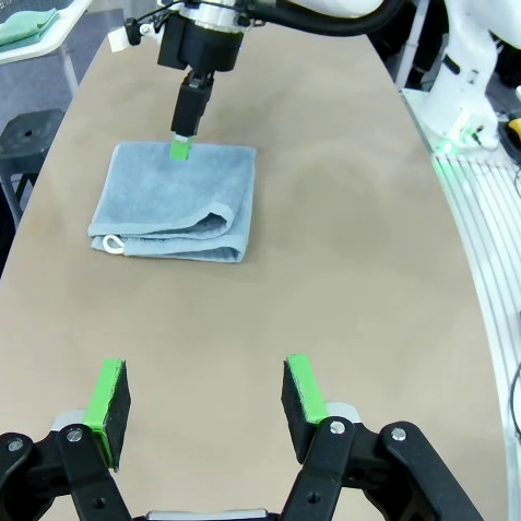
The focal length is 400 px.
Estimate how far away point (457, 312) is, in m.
0.41
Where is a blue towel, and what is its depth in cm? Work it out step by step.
Pixel: (168, 208)
Opposite edges: (102, 194), (251, 205)
Size in the image = √((251 − 102)² + (205 − 194)²) = 149 px
True size ≈ 19.7 cm
Depth = focal length × true size ÷ size in the image = 400 × 19.7 ÷ 149 = 52.9 cm
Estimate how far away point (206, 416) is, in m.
0.36
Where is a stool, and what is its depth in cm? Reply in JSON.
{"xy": [25, 141], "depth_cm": 130.5}
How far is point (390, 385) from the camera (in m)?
0.37
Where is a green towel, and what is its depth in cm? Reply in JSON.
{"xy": [25, 27], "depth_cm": 79.3}
